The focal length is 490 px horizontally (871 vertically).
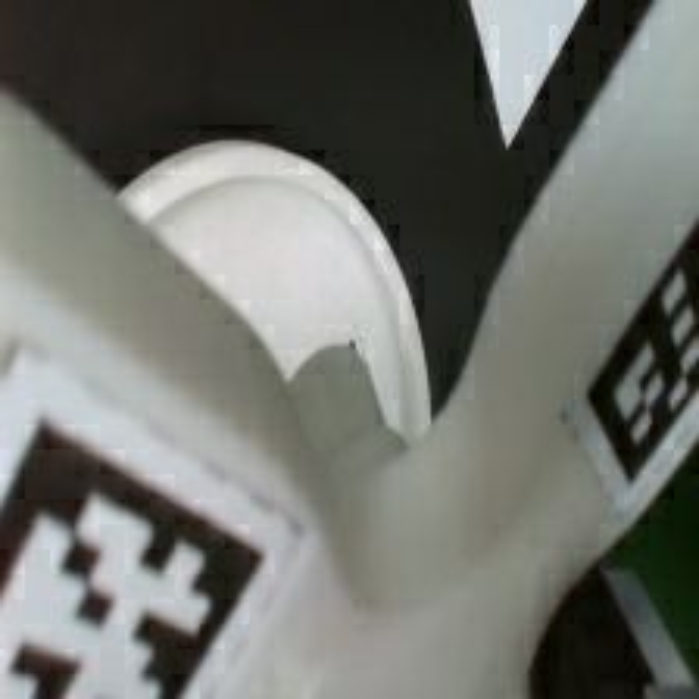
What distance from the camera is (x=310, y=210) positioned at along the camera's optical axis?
8.27 inches

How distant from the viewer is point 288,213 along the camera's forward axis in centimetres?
20.7

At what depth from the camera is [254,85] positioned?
0.681 ft

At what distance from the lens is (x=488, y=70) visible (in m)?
0.270

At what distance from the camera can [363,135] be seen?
23.7 cm

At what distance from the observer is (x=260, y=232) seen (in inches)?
8.01

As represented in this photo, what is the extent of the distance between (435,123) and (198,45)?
0.398 feet

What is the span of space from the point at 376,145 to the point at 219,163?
8.8 centimetres

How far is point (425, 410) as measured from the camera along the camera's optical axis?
0.843 ft

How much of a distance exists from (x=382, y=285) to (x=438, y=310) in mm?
53

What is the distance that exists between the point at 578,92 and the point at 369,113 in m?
0.152

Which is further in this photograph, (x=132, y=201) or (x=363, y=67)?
(x=363, y=67)

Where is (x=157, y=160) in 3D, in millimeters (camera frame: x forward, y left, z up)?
(193, 77, 40)

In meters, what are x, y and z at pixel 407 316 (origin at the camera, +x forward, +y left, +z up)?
(0.240, -0.026, 0.007)

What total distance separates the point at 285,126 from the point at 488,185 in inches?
4.90

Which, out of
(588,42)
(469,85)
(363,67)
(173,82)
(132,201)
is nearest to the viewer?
(132,201)

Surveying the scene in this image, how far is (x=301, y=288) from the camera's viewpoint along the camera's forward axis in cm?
22.0

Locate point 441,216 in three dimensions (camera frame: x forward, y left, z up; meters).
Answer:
(0.268, -0.047, 0.039)

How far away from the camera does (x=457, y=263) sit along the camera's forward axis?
0.911 feet

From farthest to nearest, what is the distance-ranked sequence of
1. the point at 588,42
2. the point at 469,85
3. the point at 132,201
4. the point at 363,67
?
1. the point at 588,42
2. the point at 469,85
3. the point at 363,67
4. the point at 132,201

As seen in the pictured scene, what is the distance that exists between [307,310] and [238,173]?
53mm

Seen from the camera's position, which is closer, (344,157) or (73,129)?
(73,129)

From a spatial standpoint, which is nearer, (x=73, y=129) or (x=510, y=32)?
(x=73, y=129)
